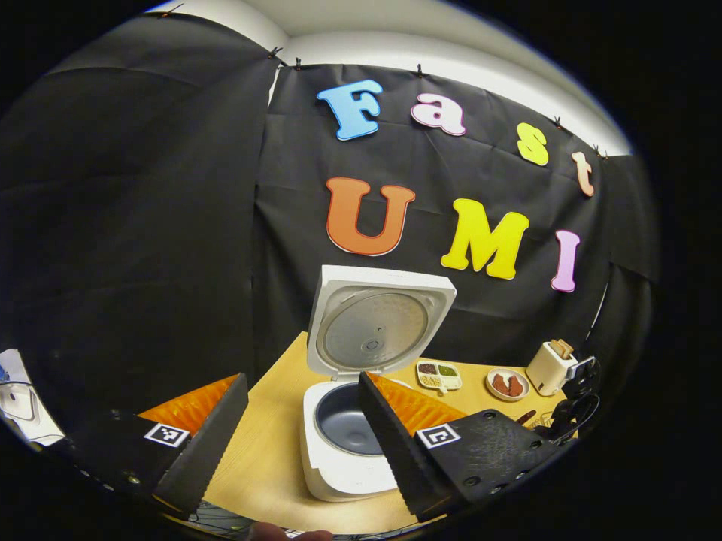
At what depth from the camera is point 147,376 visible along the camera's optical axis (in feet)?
1.463

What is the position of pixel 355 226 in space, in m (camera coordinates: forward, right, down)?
(0.842, -0.017, -0.177)

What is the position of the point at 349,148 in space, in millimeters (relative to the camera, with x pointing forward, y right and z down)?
(792, -21, -515)

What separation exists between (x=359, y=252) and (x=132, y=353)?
83.8cm

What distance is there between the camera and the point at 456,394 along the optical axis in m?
0.556

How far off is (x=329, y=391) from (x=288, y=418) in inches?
5.90

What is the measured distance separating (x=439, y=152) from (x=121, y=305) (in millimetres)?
1147

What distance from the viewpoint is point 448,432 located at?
69 mm

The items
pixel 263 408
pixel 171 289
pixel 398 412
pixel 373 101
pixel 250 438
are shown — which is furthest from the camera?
pixel 373 101

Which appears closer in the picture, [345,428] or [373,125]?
[345,428]

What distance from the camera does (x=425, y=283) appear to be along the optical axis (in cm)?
34.9

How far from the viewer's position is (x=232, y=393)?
3.97 inches

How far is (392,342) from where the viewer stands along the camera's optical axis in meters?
0.402

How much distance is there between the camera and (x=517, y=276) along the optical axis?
80.7cm

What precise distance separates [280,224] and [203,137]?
0.446 meters

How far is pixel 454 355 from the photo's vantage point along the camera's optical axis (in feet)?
2.941

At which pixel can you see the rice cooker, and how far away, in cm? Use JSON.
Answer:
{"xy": [347, 439], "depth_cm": 34.4}

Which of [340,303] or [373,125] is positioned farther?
[373,125]
